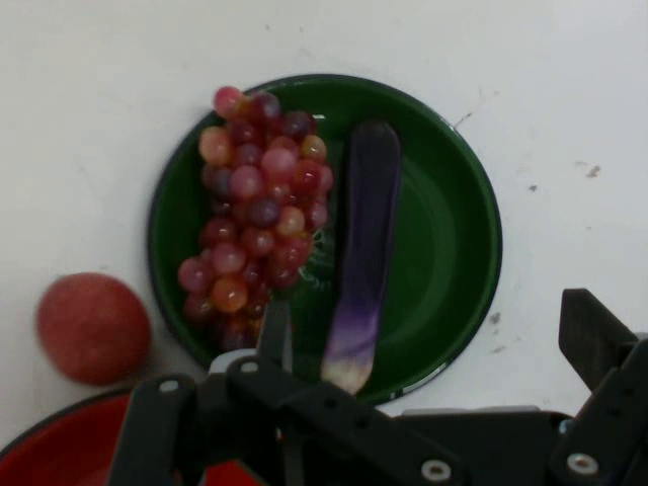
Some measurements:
Prompt: What's the range from the camera to the point at (365, 148)?
Response: Roughly 16.1 inches

Prompt: the point at (300, 403) or the point at (86, 47) nearer to camera
Response: The point at (300, 403)

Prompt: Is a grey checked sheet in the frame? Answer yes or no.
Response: No

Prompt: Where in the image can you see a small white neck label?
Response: No small white neck label in view

Prompt: is the camera less than 9.7 inches away from the reddish round fruit
Answer yes or no.
Response: No

